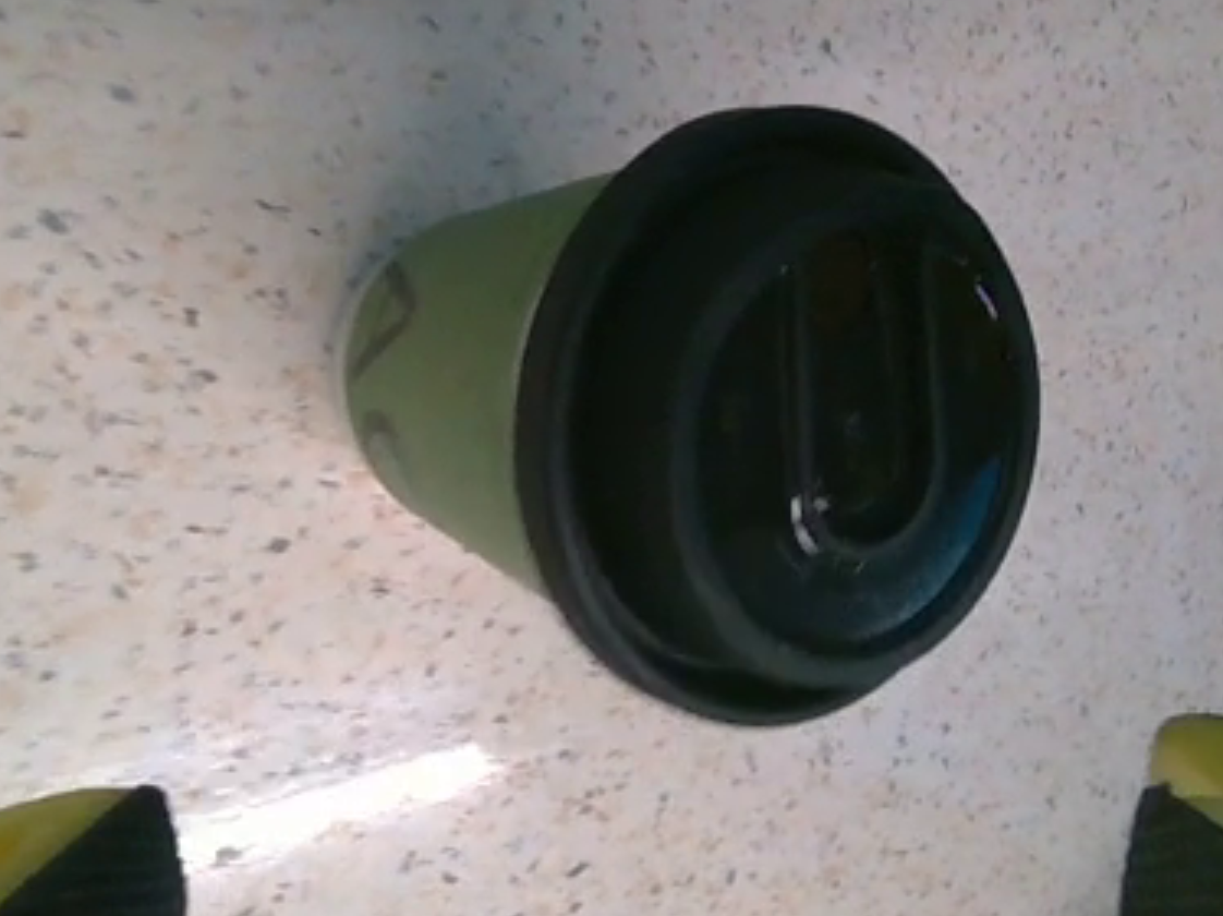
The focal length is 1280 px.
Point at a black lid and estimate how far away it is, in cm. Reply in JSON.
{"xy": [776, 449], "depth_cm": 16.6}
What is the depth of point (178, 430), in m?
0.240
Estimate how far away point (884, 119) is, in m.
0.337
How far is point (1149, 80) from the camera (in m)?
0.400
